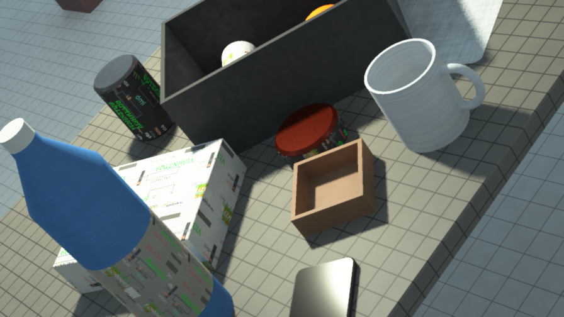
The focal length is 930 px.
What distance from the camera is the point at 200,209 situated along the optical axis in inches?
41.78

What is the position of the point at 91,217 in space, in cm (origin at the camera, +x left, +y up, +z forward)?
(17.7, -5.5, 86.1)

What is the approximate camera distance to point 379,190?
3.307 feet

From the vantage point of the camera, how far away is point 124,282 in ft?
2.98

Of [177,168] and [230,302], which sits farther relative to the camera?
[177,168]

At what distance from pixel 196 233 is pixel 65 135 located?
6.358ft

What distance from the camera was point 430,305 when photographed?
5.503 ft

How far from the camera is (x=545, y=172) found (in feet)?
5.75

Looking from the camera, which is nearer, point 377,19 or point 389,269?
point 389,269

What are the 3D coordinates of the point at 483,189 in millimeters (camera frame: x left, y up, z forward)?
(-203, -31, 935)

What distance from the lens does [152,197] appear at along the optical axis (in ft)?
3.68

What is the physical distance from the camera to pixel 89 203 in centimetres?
85.5

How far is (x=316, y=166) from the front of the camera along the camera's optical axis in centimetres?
106.4

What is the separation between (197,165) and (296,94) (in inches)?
5.93

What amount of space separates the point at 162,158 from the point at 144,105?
14.8 cm

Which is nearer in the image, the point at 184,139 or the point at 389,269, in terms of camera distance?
the point at 389,269

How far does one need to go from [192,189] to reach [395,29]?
0.31 meters
